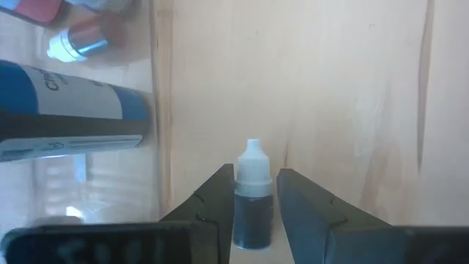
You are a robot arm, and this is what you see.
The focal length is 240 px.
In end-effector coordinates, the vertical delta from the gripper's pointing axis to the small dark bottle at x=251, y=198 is 0.4 cm down.
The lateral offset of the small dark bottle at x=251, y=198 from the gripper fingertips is 0.4 cm to the left.
